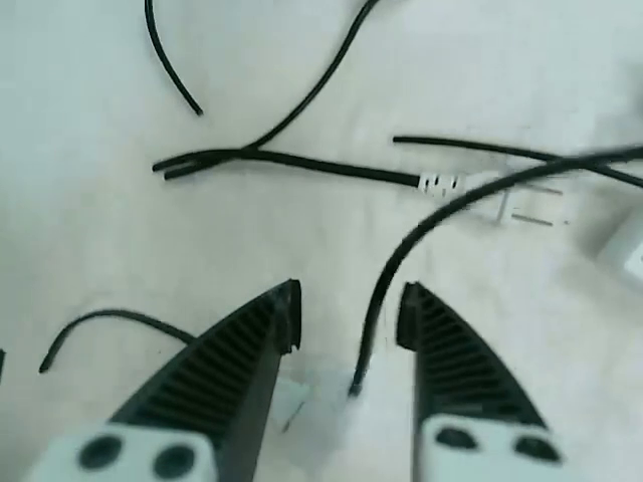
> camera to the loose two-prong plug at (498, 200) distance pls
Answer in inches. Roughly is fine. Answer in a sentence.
The range from the camera to the loose two-prong plug at (498, 200) is 7 in.
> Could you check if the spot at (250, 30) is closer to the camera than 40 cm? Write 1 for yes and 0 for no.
1
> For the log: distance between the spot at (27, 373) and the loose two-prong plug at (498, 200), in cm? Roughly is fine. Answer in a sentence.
Measured in 3D, the distance from the spot at (27, 373) to the loose two-prong plug at (498, 200) is 25 cm.
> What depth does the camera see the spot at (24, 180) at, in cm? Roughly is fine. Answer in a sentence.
From the lens, the spot at (24, 180) is about 25 cm away.
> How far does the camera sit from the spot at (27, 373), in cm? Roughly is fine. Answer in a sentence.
In this image, the depth of the spot at (27, 373) is roughly 24 cm.
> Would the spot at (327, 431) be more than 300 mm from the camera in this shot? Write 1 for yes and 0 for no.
0
